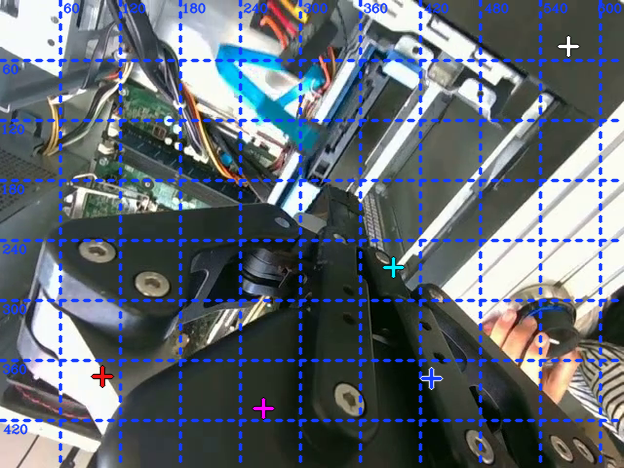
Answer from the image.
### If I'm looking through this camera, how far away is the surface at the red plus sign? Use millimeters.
64

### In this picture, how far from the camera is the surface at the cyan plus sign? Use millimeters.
130

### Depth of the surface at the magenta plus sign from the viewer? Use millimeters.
65

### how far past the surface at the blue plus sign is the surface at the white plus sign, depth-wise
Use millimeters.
68

